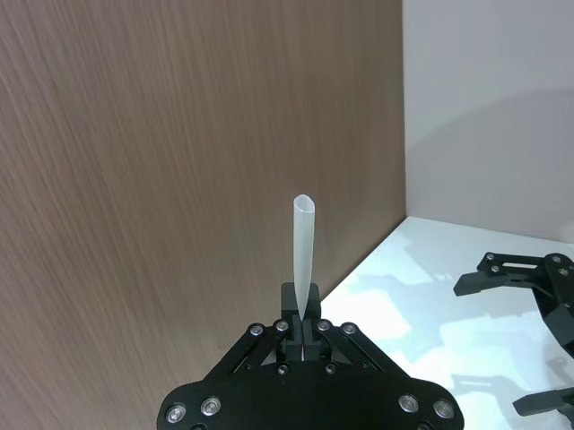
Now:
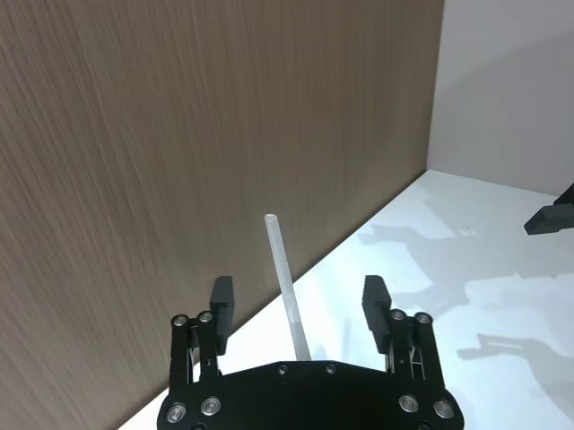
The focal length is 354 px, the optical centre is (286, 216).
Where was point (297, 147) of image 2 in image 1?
[280, 217]
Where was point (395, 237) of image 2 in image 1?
[378, 285]
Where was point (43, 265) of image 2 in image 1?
[71, 344]
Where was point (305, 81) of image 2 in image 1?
[282, 162]
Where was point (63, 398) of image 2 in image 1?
out of view
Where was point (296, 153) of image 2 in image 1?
[280, 222]
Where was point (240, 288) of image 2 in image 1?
hidden
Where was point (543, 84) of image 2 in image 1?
[496, 140]
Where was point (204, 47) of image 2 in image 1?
[195, 153]
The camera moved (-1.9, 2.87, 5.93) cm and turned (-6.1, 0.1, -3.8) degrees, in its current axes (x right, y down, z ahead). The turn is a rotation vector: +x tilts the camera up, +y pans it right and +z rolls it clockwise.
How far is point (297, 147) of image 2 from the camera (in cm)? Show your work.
Match in image 1: (280, 217)
Lens distortion: small
With the camera's turn undone = (280, 217) rotated by (6.1, -0.1, 3.8) degrees = (281, 179)
Shift in y = 179 - 147 = 32 px
Pixels from centre = 179 - 216 = -37 px
Depth = (focal length * move down - pixels from centre * move ahead) / shift = (354 * 2.87 - (-37) * 5.93) / 32 = (1015.98 - (-219.41)) / 32 = 1235.39 / 32 = 38.6 cm
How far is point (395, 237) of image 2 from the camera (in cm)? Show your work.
Match in image 1: (378, 285)
Lens distortion: small
With the camera's turn undone = (378, 285) rotated by (6.1, -0.1, 3.8) degrees = (372, 252)
Shift in x = 372 - 395 = -23 px
Pixels from centre = 372 - 286 = 86 px
Depth = (focal length * move right - pixels from centre * move ahead) / shift = (354 * (-1.9) - 86 * 5.93) / (-23) = (-672.6 - 509.98) / (-23) = -1182.58 / (-23) = 51.4 cm
